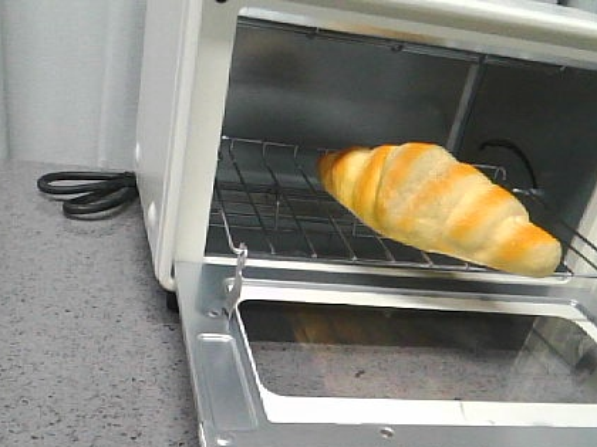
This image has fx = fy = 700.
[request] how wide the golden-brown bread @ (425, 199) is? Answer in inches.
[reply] 2.1 inches
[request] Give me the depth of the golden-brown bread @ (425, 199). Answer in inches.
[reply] 15.2 inches
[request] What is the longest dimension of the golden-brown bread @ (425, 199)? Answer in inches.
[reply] 6.0 inches
